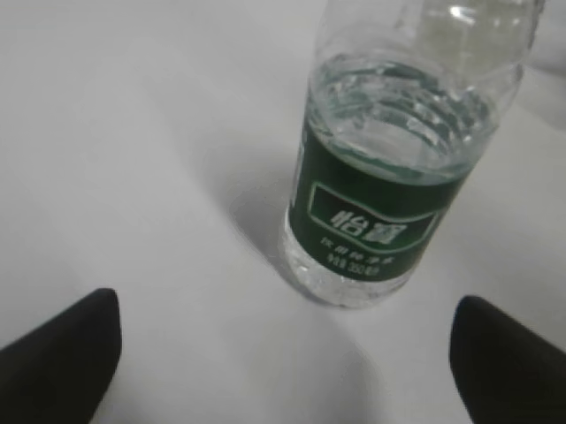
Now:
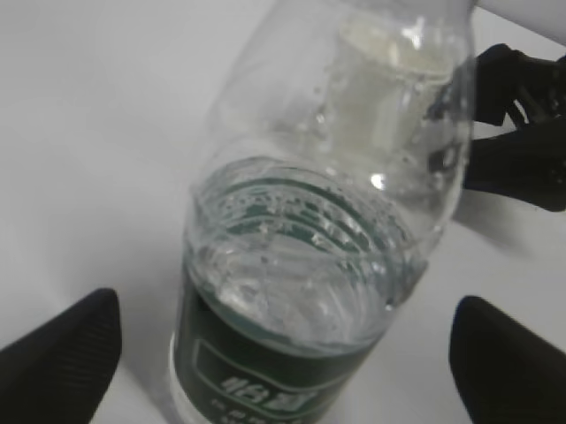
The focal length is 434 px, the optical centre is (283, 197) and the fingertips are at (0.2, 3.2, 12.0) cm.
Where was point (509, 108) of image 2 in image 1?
out of view
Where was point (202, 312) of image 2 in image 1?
[319, 155]
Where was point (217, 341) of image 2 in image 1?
[330, 179]
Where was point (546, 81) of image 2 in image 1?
out of view
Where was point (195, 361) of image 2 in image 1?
[311, 206]
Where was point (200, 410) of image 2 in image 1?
[311, 253]
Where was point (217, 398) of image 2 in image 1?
[326, 236]
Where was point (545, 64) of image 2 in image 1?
out of view
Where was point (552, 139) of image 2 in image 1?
out of view
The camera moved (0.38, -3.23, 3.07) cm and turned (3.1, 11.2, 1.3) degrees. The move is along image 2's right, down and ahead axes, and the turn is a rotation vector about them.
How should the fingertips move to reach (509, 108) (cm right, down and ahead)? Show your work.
Same point in image 1: out of view, so can't triangulate
Depth by eye ≈ 30.8 cm
Right of the camera = (x − centre x) × depth ÷ focal length = (509 − 283) × 30.8 ÷ 434 = 16.0 cm
Down from the camera = (y − centre y) × depth ÷ focal length = (108 − 197) × 30.8 ÷ 434 = -6.3 cm
Offset = (right, down, depth) − fingertips = (16.0, -6.3, 30.8) − (0.2, 3.2, 12.0) = (15.8, -9.5, 18.8) cm
Between the fingers? no
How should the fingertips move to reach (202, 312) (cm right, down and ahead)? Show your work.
Same point in image 1: (319, 155)
Lens distortion: small
Corrected for the turn = (319, 155) rotated by (-3.1, -11.2, -1.3) degrees = (233, 179)
Shift in y = 179 − 312 = -133 px
Pixels from centre = 179 − 197 = -18 px
Depth = (focal length × move down − pixels from centre × move ahead) ÷ shift = (434 × (-3.23) − (-18) × 3.07) ÷ (-133) = (-1401.82 − (-55.26)) ÷ (-133) = -1346.56 ÷ (-133) = 10.1 cm
Right of the camera = (x − centre x) × depth ÷ focal length = (202 − 283) × 10.1 ÷ 434 = -1.9 cm
Down from the camera = (y − centre y) × depth ÷ focal length = (312 − 197) × 10.1 ÷ 434 = 2.7 cm
Offset = (right, down, depth) − fingertips = (-1.9, 2.7, 10.1) − (0.2, 3.2, 12.0) = (-2.1, -0.5, -1.9) cm
Between the fingers? maybe
